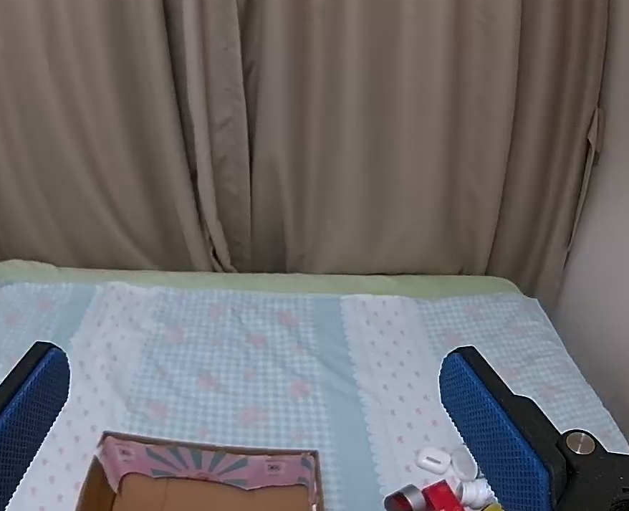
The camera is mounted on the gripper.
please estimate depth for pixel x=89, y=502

439 millimetres.

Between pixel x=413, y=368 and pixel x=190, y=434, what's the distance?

416 millimetres.

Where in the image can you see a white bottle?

x=475, y=492

